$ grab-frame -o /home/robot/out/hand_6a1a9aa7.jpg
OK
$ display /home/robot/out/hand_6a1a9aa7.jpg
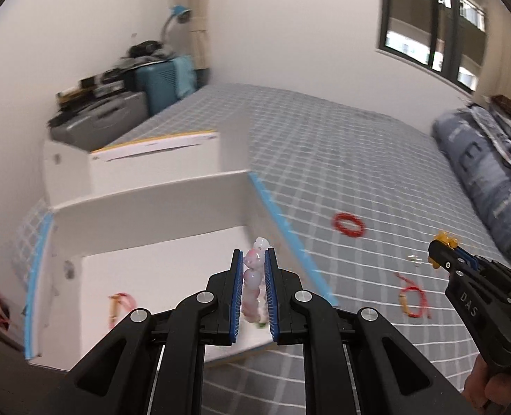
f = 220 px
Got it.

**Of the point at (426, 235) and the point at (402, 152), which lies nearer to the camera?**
The point at (426, 235).

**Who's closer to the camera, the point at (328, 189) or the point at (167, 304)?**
The point at (167, 304).

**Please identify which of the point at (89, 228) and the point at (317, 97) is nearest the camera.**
The point at (89, 228).

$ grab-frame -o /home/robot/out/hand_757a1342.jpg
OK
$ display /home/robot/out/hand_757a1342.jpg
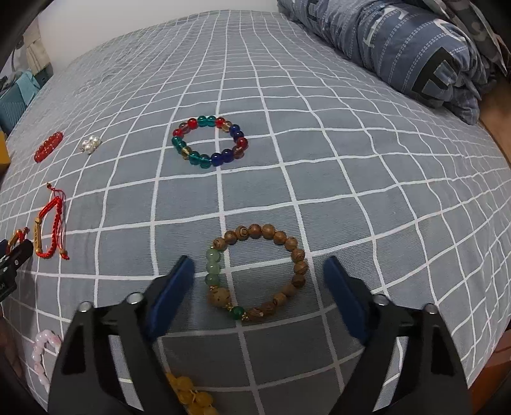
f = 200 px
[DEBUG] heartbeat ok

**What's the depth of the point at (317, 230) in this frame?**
12.3 cm.

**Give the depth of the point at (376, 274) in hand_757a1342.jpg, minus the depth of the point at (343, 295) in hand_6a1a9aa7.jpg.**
-19.4 cm.

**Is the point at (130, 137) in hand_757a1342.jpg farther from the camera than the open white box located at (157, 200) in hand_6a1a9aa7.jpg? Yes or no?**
No.

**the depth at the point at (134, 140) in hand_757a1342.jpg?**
16.0 cm.

